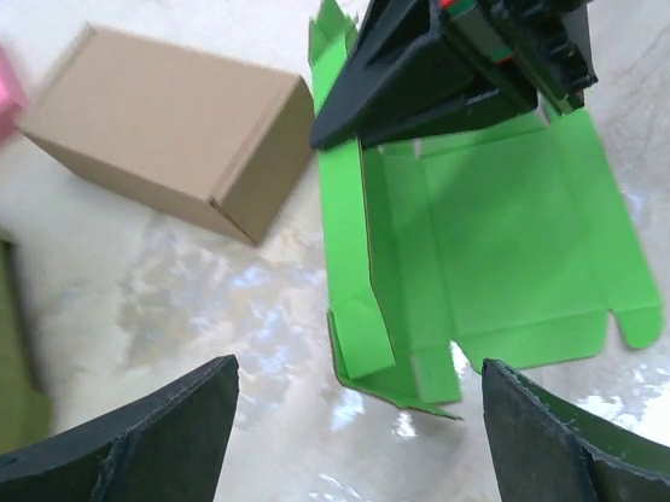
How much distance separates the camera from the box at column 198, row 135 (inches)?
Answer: 10.4 in
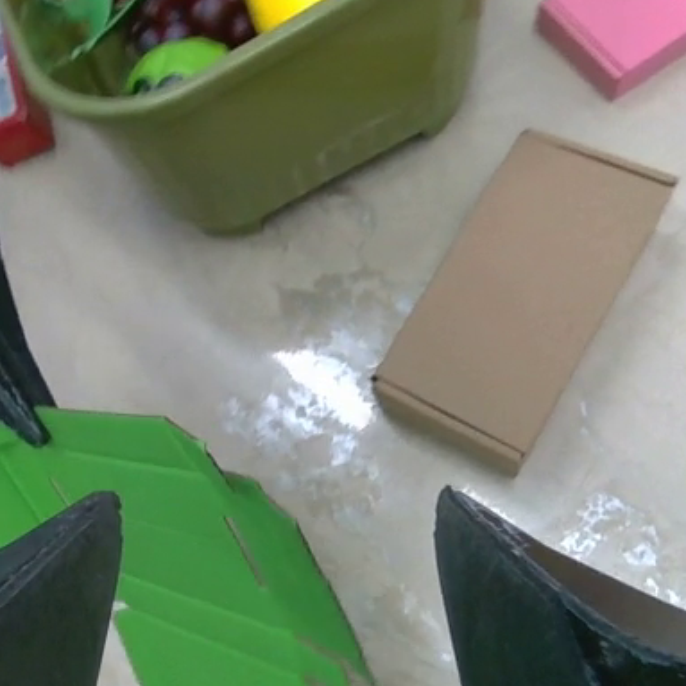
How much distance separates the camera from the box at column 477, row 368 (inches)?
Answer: 15.0 in
